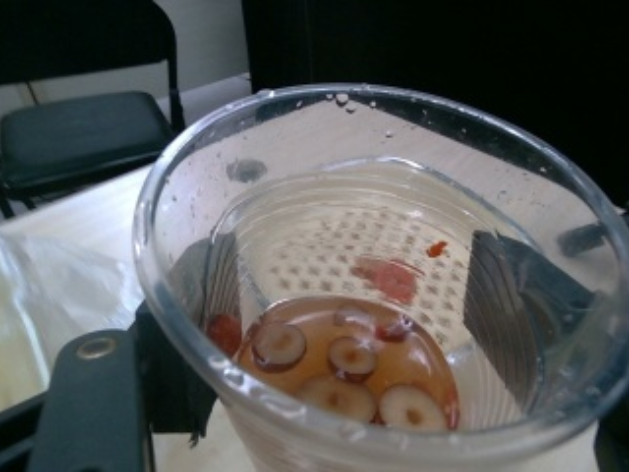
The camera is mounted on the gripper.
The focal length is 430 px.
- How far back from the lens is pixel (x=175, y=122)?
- about 112.5cm
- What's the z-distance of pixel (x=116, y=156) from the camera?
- about 105.8cm
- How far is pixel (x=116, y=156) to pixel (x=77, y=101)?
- about 35.3cm
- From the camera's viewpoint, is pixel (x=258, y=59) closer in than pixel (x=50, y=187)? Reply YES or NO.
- NO
